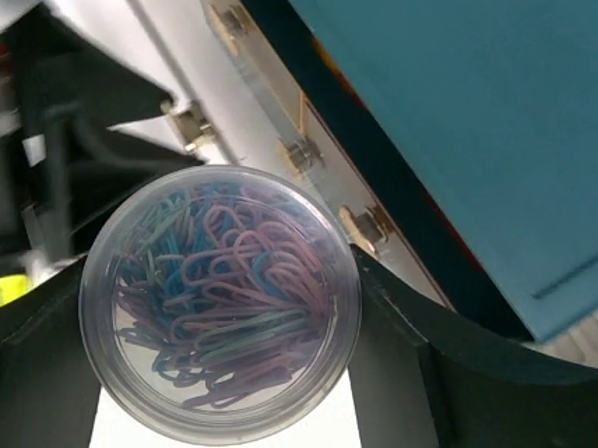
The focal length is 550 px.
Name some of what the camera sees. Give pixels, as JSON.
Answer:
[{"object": "clear round tub", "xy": [217, 267]}]

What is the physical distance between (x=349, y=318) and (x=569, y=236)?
5.41 inches

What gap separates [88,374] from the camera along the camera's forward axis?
0.118 meters

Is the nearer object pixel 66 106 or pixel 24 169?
pixel 66 106

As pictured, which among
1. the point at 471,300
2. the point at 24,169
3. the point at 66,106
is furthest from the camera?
the point at 471,300

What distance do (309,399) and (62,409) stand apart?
50 mm

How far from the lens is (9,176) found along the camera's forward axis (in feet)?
0.587

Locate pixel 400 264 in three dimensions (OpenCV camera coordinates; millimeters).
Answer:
(59, 23, 334)

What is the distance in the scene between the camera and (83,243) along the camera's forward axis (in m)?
0.233

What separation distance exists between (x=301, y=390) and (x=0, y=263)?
1.325 ft

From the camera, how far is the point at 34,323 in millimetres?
90

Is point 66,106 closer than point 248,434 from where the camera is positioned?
No

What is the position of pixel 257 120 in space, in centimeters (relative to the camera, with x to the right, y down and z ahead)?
(-3.6, -9.1, 47.9)

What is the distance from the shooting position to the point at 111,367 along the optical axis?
115 millimetres

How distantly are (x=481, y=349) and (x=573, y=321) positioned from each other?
15.7 centimetres

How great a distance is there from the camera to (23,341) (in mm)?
84

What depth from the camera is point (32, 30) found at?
198mm

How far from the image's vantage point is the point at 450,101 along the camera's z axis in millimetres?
235
